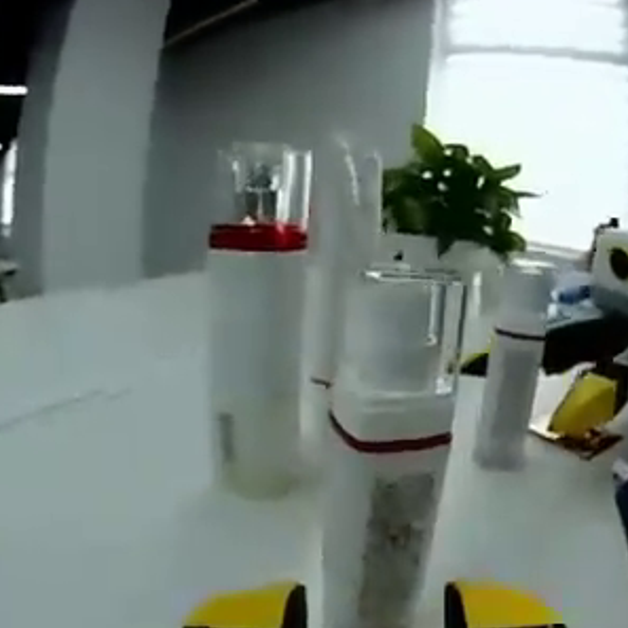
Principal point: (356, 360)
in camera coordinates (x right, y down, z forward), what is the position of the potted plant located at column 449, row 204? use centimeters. [17.4, -35.6, 84.9]
